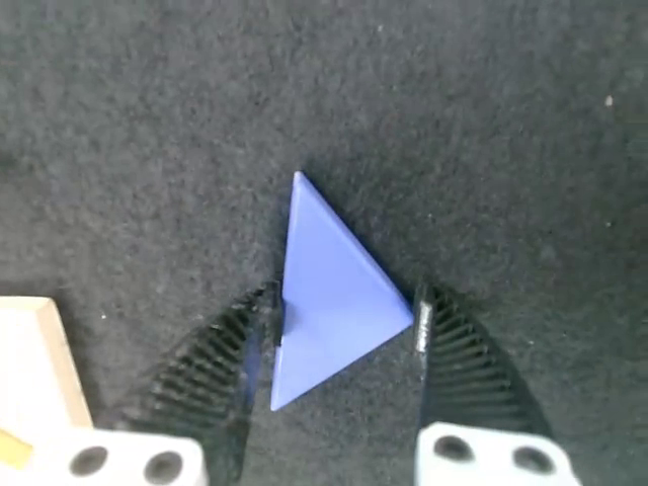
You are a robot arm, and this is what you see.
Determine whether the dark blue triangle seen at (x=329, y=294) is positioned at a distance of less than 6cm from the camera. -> No
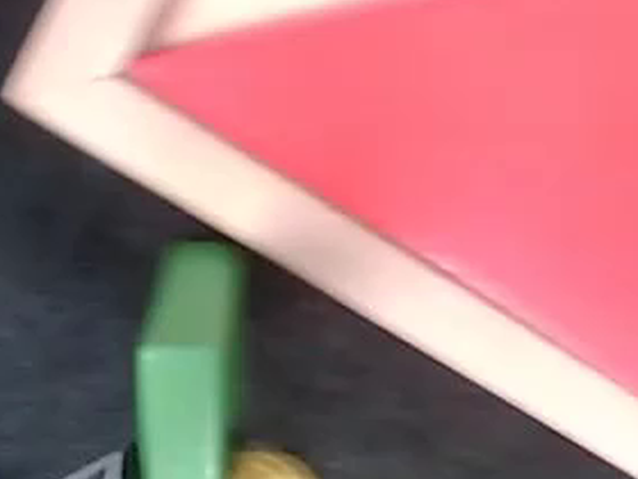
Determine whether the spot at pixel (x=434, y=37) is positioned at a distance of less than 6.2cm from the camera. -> No
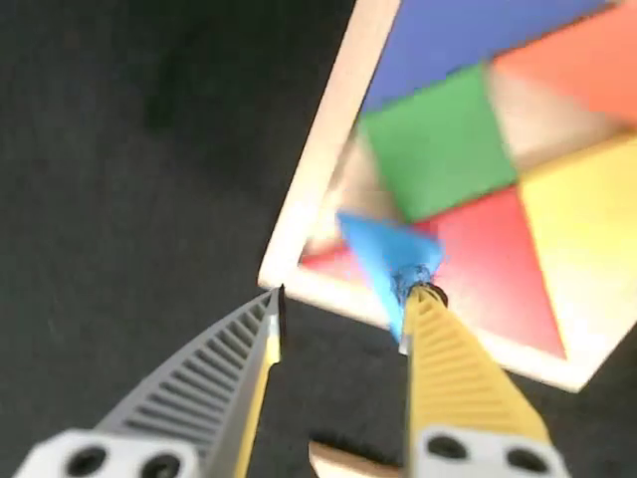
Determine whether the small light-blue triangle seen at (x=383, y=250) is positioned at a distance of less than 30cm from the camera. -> Yes
